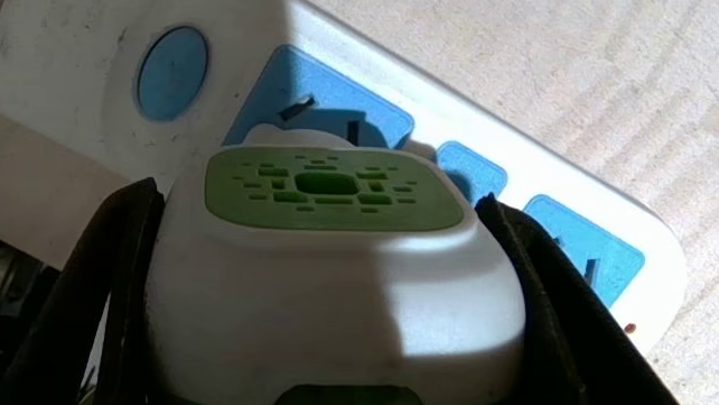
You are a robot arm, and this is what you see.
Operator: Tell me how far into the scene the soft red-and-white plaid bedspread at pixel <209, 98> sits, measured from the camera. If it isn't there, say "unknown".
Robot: unknown
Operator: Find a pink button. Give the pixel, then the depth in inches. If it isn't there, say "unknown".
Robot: unknown
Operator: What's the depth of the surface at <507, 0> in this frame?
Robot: 7.5in
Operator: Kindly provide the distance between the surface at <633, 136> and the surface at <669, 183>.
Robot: 0.7in
